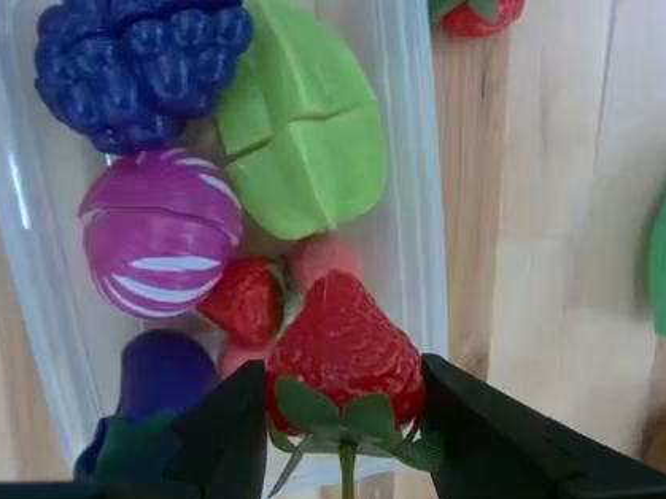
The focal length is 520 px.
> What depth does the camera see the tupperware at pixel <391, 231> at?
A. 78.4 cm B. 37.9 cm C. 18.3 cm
C
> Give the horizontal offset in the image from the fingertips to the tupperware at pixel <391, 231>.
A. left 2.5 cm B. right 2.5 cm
B
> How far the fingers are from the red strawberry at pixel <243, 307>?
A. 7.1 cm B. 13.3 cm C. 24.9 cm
A
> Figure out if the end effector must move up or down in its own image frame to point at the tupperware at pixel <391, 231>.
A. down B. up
B
